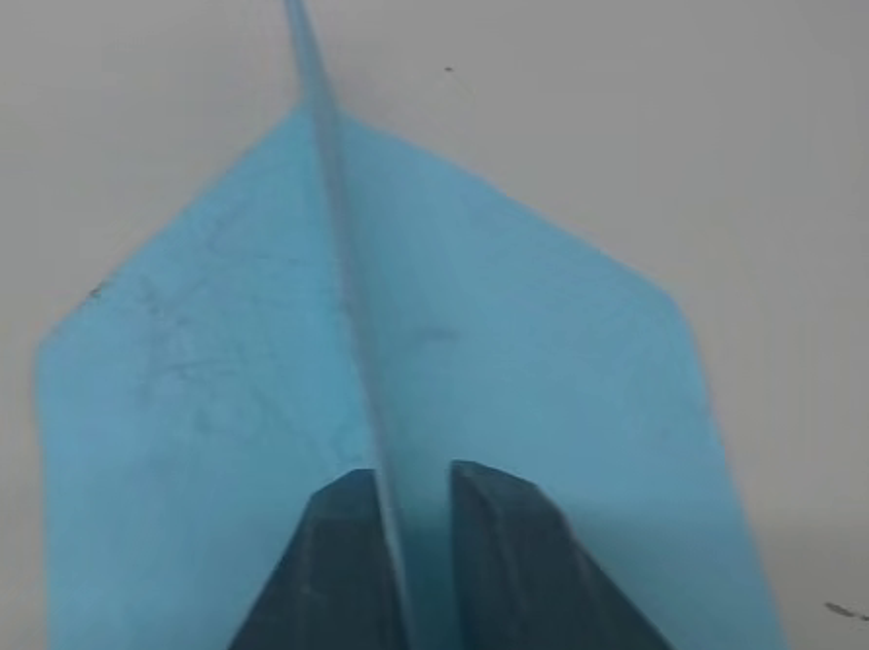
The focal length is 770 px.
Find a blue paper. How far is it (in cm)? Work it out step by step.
Pixel: (293, 370)
Edges: (42, 435), (700, 373)
Size in the image = √((700 − 42)² + (435 − 373)²) = 661 px
Actual size ≈ 9.5 cm
Distance from the camera = focal length × actual size ÷ size in the image = 770 × 9.5 ÷ 661 = 11.1 cm
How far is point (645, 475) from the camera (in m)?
0.107
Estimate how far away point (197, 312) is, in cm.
11.2
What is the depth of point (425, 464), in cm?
10.4
